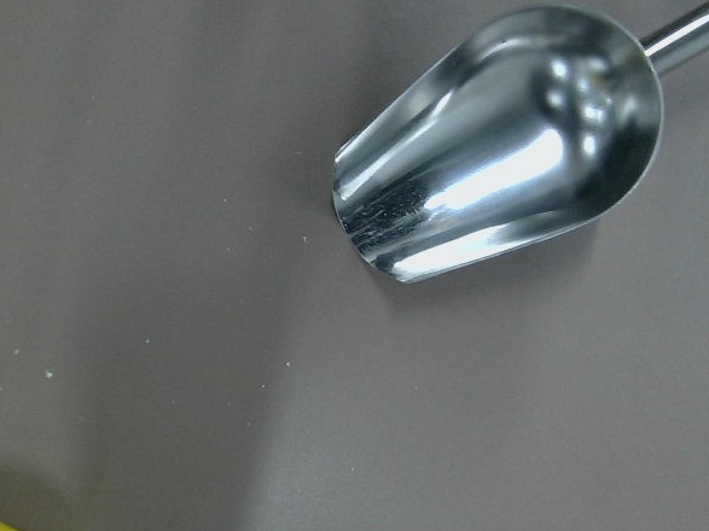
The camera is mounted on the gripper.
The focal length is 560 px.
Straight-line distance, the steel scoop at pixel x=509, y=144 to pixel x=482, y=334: 94 mm.
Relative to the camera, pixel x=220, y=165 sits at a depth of 278 mm.
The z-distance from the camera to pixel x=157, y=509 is 278 mm.
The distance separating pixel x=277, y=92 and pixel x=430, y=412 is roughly 177 mm.
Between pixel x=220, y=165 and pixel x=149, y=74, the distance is 58 mm.
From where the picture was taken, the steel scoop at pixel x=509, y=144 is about 260 mm away.
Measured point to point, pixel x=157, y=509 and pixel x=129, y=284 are 113 mm apart.
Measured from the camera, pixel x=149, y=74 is 277 mm away.
